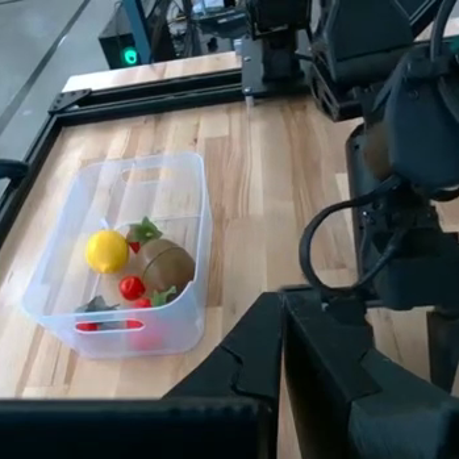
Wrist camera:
[request] Hooking the yellow lemon and towing it leftward across the picture would take it which way, away from the centre or toward the centre?
[A] away from the centre
[B] toward the centre
[reply] [A] away from the centre
[request] A card covers exactly one half of the image, left or right. Which half must it be if the yellow lemon is hidden?
[A] right
[B] left
[reply] [B] left
